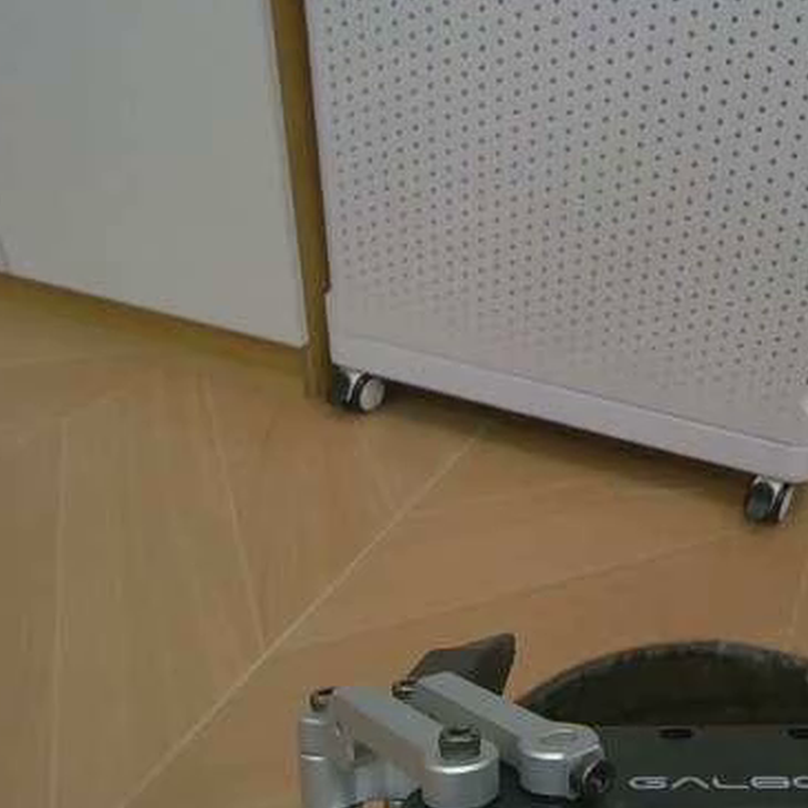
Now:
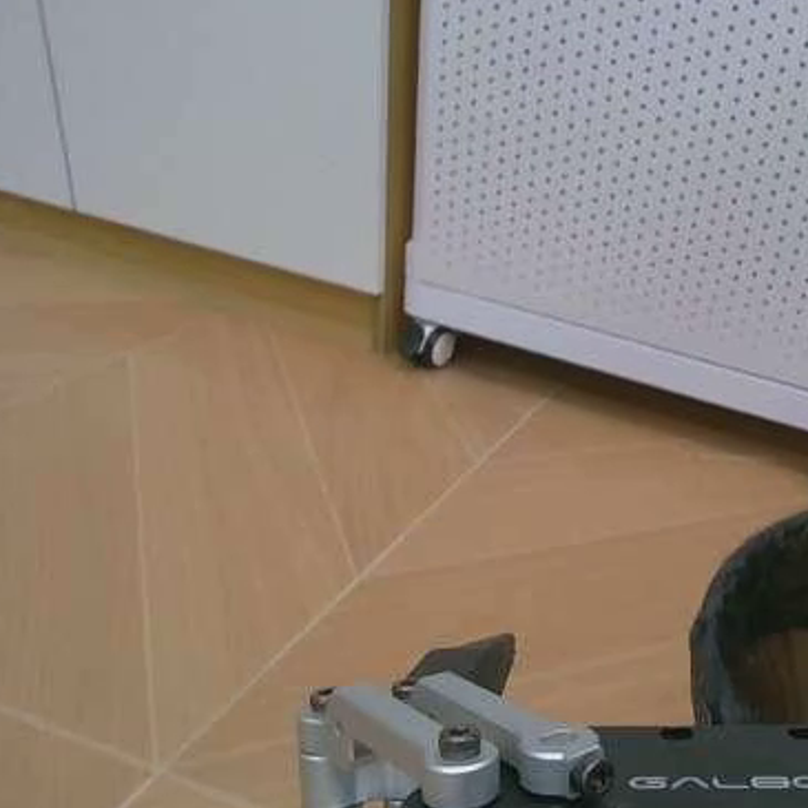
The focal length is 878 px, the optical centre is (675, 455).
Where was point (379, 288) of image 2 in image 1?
[303, 340]
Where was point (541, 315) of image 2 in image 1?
[460, 361]
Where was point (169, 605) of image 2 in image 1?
[80, 696]
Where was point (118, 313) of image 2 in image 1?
[56, 375]
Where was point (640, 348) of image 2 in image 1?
[557, 390]
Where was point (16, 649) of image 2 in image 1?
out of view
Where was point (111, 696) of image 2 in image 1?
[15, 799]
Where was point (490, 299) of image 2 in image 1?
[410, 347]
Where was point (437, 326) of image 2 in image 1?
[362, 374]
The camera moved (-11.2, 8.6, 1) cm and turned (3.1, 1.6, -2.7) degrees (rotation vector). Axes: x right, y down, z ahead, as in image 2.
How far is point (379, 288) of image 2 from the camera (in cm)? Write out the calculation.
Same point in image 1: (303, 340)
Lens distortion: small
With the camera's turn undone = (303, 340) rotated by (-3.1, -1.6, 2.7) degrees = (281, 369)
Shift in x = 281 - 379 = -98 px
Pixels from centre = 281 - 675 = -394 px
Depth = (focal length * move right - pixels from centre * move ahead) / shift = (878 * (-11.2) - (-394) * 1) / (-98) = (-9833.6 - (-394)) / (-98) = -9439.6 / (-98) = 96.3 cm
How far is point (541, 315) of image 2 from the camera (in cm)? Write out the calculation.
Same point in image 1: (460, 361)
Lens distortion: small
With the camera's turn undone = (460, 361) rotated by (-3.1, -1.6, 2.7) degrees = (438, 398)
Shift in x = 438 - 541 = -103 px
Pixels from centre = 438 - 675 = -237 px
Depth = (focal length * move right - pixels from centre * move ahead) / shift = (878 * (-11.2) - (-237) * 1) / (-103) = (-9833.6 - (-237)) / (-103) = -9596.6 / (-103) = 93.2 cm
